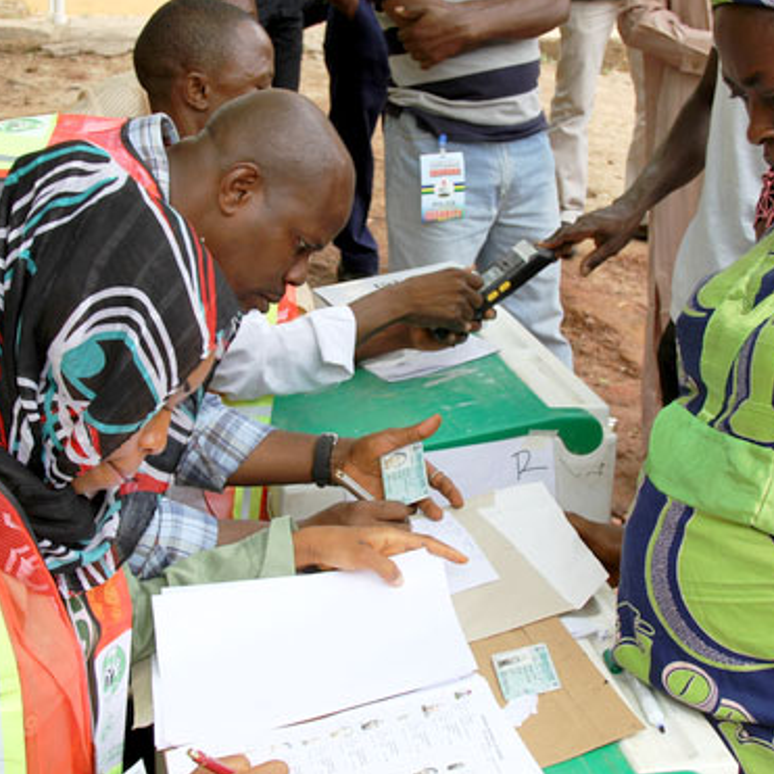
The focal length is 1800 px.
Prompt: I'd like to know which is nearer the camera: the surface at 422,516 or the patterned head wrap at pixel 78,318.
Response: the patterned head wrap at pixel 78,318

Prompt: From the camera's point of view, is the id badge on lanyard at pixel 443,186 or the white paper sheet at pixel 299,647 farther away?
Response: the id badge on lanyard

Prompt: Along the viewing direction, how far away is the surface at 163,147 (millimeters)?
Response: 1754mm

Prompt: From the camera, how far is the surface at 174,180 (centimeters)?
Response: 174.2cm

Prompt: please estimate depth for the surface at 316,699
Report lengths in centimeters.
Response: 161.2cm

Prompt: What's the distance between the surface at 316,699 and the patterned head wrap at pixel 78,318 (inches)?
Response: 16.3in

